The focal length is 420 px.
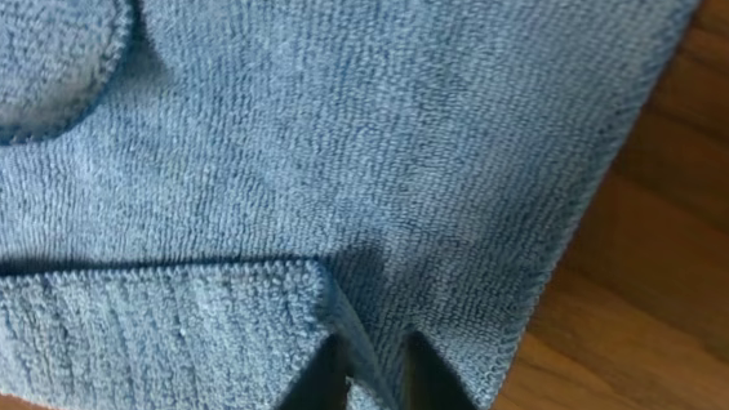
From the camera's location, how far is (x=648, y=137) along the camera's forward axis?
9.0cm

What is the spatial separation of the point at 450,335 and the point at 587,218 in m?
0.044

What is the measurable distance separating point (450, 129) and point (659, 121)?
0.148 feet

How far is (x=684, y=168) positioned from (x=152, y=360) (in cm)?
15.0

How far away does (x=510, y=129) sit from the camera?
0.294 ft

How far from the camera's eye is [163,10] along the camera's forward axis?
93 millimetres

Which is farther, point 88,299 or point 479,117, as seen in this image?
point 88,299

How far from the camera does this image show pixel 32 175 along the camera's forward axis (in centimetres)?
12.4

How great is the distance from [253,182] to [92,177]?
5.0 centimetres

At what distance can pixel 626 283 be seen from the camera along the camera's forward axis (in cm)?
9.8

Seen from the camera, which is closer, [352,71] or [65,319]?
[352,71]

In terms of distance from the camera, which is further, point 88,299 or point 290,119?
point 88,299

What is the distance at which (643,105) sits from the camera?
0.087 meters

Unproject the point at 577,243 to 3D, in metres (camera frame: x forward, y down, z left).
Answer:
(0.099, 0.009, -0.051)

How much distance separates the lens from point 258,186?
0.107m

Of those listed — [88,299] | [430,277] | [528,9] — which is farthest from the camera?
[88,299]

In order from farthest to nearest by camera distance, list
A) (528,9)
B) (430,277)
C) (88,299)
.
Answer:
1. (88,299)
2. (430,277)
3. (528,9)

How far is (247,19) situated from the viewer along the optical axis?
0.091 metres

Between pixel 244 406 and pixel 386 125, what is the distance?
9.2 cm

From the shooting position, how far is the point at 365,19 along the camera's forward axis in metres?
0.087

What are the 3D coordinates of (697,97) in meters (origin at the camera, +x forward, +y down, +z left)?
(0.087, -0.023, -0.070)

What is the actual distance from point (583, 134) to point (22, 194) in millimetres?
155

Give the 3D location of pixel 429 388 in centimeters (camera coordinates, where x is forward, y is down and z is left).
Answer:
(6.6, 3.0, -1.0)
